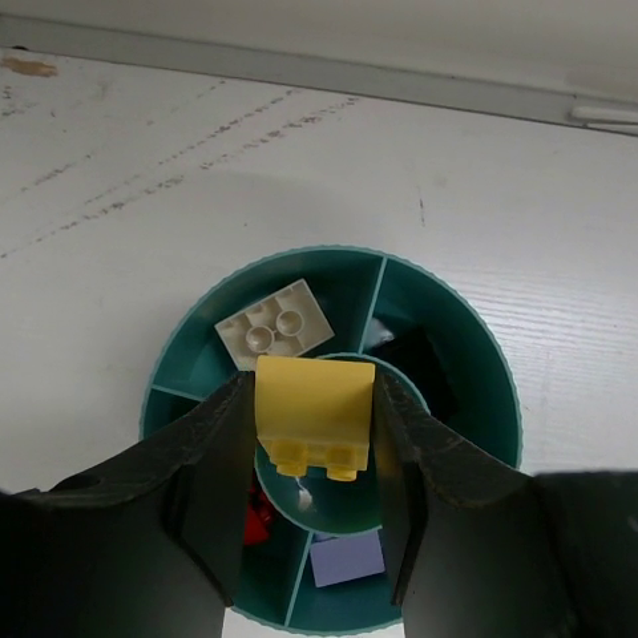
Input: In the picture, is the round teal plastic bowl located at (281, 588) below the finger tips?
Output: Yes
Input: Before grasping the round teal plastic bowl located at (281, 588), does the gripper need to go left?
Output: Yes
